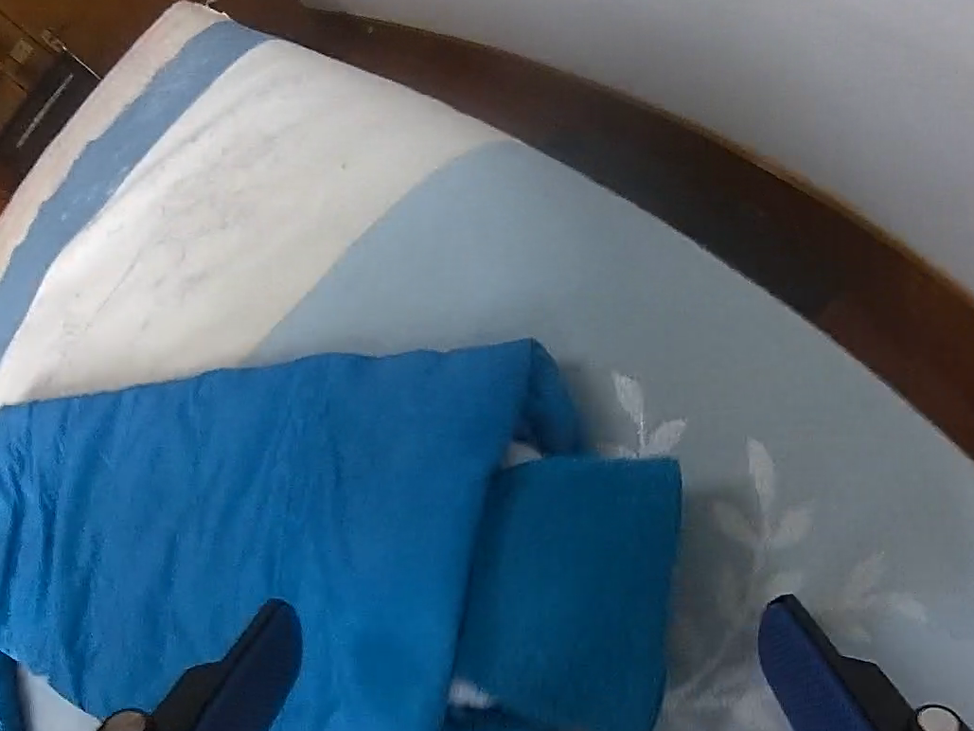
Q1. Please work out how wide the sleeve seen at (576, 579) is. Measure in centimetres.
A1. The real width of the sleeve seen at (576, 579) is roughly 3.8 centimetres.

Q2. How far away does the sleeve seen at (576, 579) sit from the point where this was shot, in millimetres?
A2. The sleeve seen at (576, 579) is at a depth of 108 millimetres.

